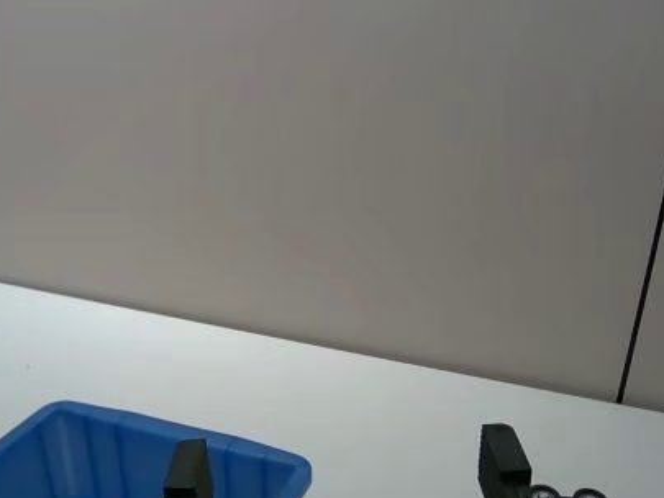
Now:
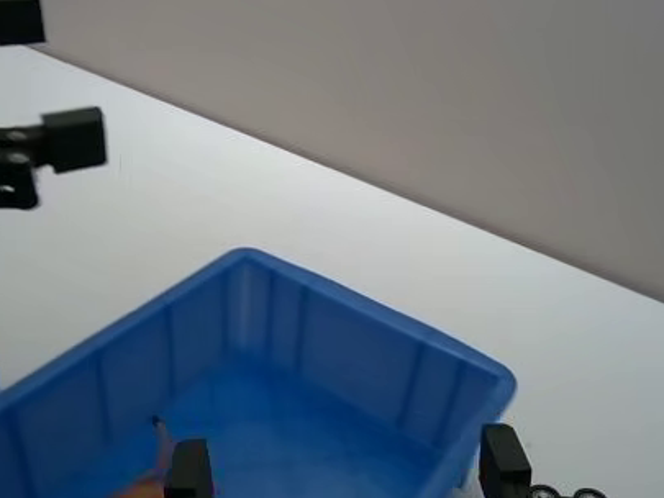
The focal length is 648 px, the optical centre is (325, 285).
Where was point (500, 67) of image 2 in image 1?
[275, 200]
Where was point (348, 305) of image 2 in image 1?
[156, 433]
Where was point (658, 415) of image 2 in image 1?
[461, 468]
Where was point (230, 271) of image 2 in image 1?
[43, 425]
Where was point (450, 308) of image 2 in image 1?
[270, 417]
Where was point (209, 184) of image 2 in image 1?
[28, 349]
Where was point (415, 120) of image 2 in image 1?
[215, 255]
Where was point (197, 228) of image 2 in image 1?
[18, 394]
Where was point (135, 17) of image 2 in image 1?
out of view
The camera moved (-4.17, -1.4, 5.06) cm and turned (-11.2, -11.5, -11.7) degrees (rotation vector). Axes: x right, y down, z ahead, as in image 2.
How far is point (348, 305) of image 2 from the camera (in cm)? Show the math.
Match in image 1: (156, 433)
Lens distortion: small
With the camera's turn undone = (156, 433) rotated by (11.2, 11.5, 11.7) degrees = (279, 279)
Shift in x = 279 - 348 = -69 px
Pixels from centre = 279 - 325 = -46 px
Depth = (focal length * move right - pixels from centre * move ahead) / shift = (648 * (-4.17) - (-46) * 5.06) / (-69) = (-2702.16 - (-232.76)) / (-69) = -2469.4 / (-69) = 35.8 cm
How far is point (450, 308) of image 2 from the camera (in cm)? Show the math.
Match in image 1: (270, 417)
Lens distortion: small
With the camera's turn undone = (270, 417) rotated by (11.2, 11.5, 11.7) degrees = (387, 289)
Shift in x = 387 - 450 = -63 px
Pixels from centre = 387 - 325 = 62 px
Depth = (focal length * move right - pixels from centre * move ahead) / shift = (648 * (-4.17) - 62 * 5.06) / (-63) = (-2702.16 - 313.72) / (-63) = -3015.88 / (-63) = 47.9 cm
